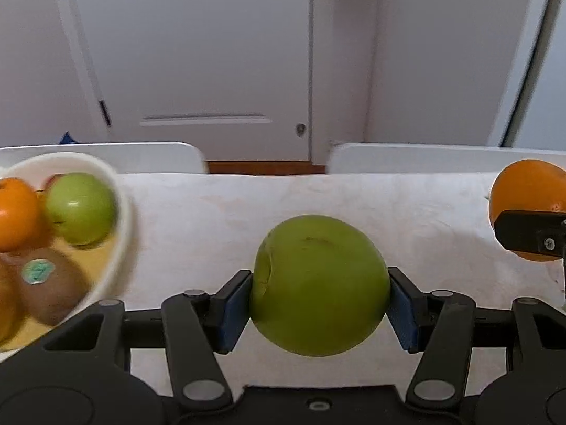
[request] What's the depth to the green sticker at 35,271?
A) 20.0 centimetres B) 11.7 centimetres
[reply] A
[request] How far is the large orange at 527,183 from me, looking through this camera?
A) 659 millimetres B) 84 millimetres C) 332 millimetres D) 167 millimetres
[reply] D
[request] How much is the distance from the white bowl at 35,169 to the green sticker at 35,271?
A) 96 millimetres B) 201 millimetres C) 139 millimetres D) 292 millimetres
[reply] C
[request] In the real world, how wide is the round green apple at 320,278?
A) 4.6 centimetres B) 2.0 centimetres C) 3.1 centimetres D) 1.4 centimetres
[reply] A
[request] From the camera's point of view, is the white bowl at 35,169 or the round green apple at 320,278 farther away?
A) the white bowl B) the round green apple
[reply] A
